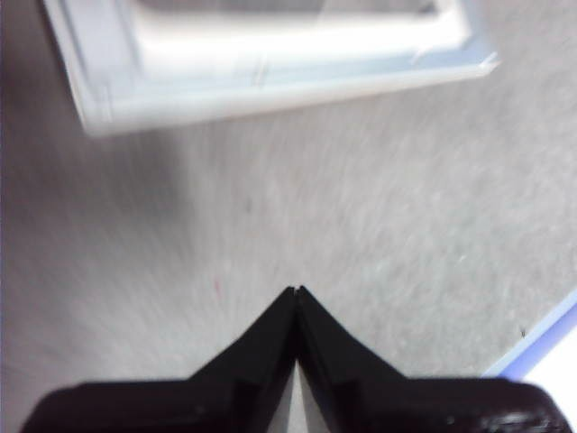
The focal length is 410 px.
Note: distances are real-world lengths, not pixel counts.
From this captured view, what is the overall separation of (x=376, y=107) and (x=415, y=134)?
3.9 cm

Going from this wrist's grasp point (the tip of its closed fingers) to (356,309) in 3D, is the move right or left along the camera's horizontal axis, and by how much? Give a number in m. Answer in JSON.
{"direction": "right", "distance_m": 0.038}

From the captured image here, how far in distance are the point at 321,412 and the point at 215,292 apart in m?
0.130

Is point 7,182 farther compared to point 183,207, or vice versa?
point 183,207

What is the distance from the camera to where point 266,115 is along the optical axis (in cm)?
23.6

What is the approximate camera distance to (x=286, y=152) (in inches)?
9.45

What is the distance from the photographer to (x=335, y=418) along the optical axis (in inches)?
2.75

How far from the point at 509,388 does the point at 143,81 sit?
15.6 centimetres

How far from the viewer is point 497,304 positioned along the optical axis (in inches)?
12.95

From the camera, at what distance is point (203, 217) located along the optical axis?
20.8 centimetres

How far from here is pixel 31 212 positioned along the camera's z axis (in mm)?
170

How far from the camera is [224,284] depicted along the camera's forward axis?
0.209m

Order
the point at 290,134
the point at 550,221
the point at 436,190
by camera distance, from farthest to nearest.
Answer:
the point at 550,221, the point at 436,190, the point at 290,134

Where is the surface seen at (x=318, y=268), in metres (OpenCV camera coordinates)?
(0.014, 0.030, 0.241)

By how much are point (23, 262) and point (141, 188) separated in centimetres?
5.6

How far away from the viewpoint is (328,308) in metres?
0.241

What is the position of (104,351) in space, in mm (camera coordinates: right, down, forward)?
(-82, 58, 177)

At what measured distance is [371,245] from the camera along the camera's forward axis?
0.265m

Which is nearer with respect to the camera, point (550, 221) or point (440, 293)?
point (440, 293)

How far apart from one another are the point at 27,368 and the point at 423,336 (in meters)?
0.227

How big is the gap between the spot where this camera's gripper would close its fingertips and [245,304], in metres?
0.087

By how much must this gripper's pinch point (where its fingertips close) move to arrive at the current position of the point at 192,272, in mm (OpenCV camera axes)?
(-51, 1, 69)

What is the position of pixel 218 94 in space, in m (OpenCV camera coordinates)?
(-0.033, -0.053, 0.177)

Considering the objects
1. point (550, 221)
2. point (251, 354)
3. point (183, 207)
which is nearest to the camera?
point (251, 354)

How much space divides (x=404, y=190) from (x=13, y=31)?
236 millimetres

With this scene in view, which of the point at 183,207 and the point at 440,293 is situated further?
the point at 440,293

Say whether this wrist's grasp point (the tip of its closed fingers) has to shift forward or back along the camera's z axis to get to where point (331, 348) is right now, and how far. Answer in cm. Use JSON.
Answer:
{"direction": "back", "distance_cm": 4.3}
